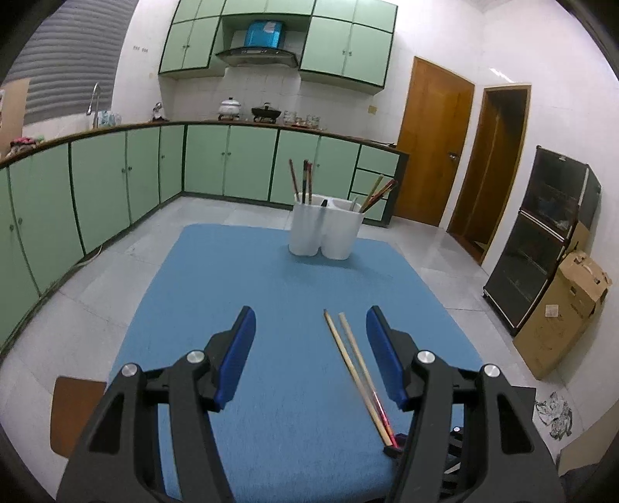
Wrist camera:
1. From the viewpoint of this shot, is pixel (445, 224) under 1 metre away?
nope
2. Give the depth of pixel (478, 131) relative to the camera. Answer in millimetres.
It's about 2066 millimetres away.
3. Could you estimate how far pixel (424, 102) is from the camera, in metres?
Somewhere near 2.106 metres.
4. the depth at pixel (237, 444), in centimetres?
17.4 centimetres.
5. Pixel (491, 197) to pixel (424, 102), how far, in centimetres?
Approximately 149.5 centimetres.
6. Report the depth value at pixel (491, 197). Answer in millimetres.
Somewhere near 2405 millimetres.
